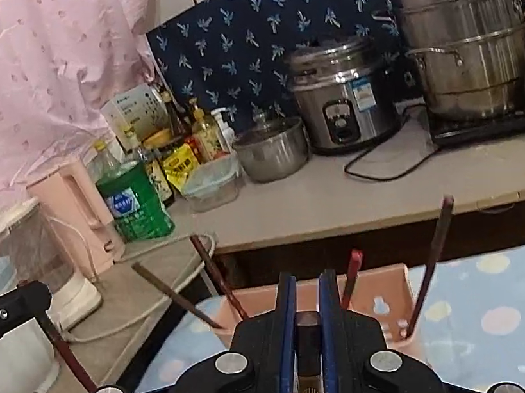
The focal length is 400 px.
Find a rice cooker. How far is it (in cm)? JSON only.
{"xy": [339, 85], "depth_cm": 88.0}
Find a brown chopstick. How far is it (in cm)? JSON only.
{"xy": [183, 301], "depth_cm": 33.8}
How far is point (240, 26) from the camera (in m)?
1.14
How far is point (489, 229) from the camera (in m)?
0.71
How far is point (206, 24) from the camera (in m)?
1.16
